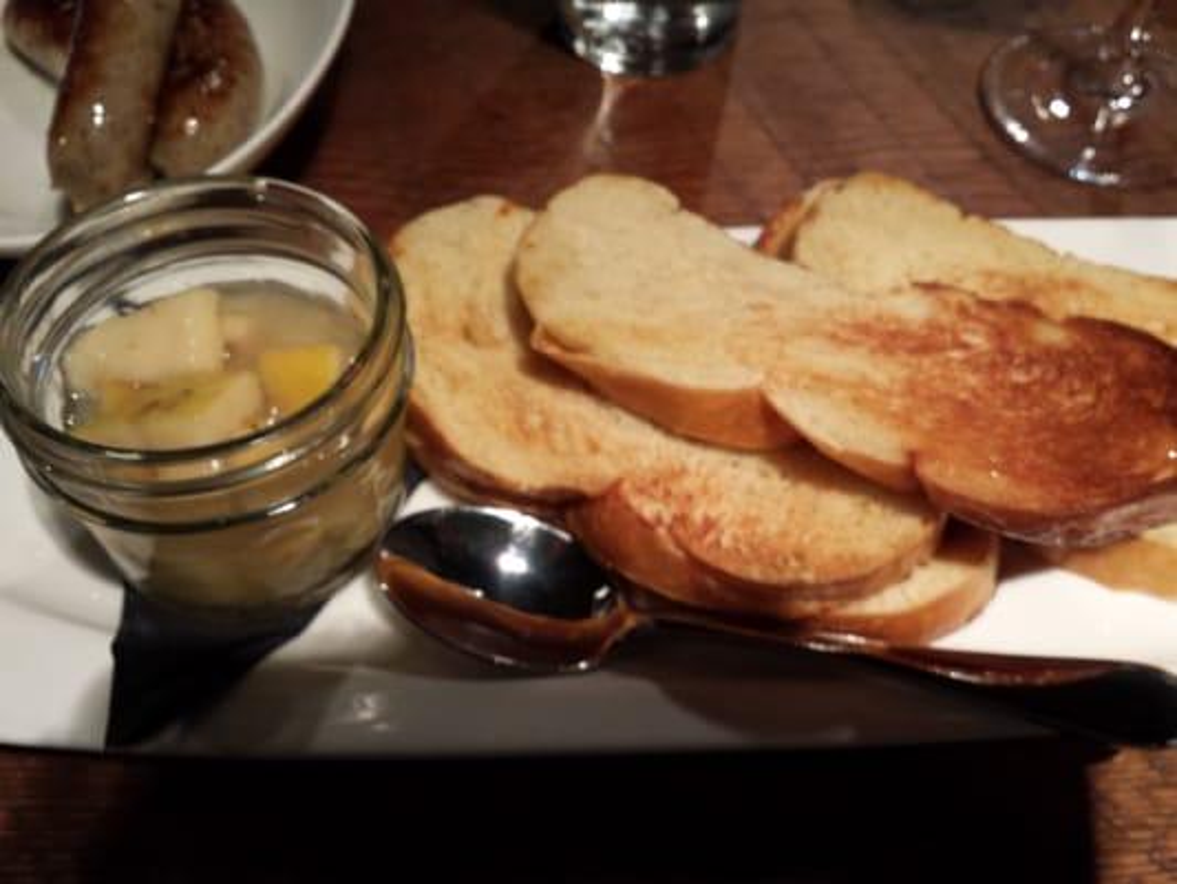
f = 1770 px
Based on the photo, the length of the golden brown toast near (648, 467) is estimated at 128 mm.
